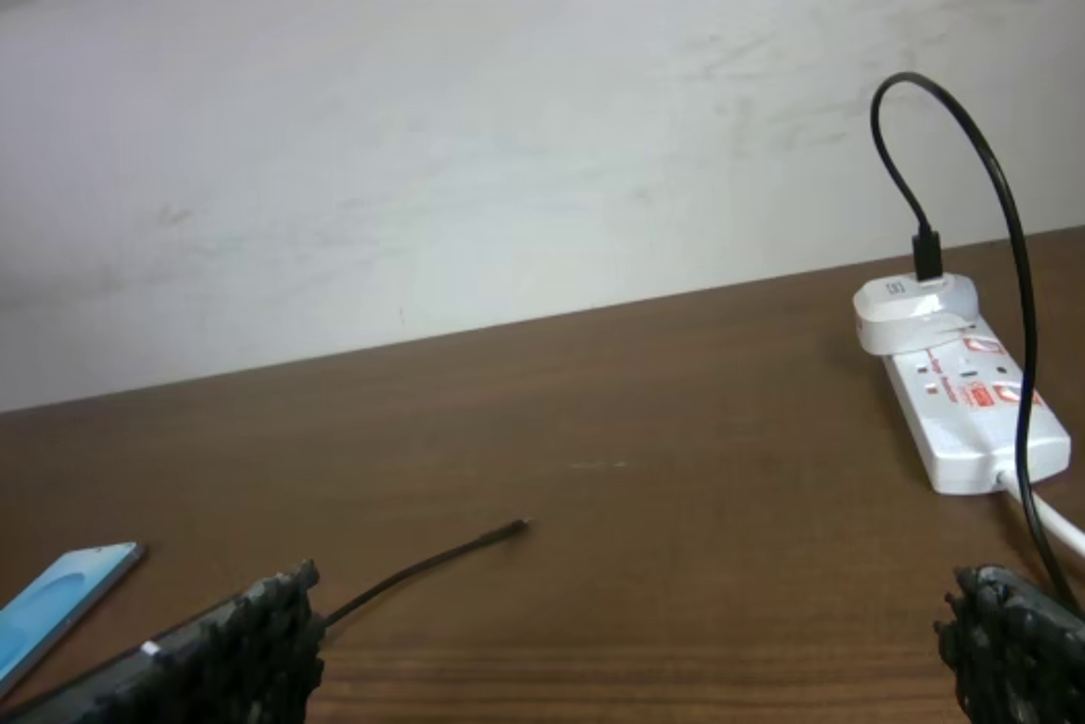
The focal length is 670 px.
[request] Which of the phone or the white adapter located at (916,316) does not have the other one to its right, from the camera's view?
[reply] the white adapter
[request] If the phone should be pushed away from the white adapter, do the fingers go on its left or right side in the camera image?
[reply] right
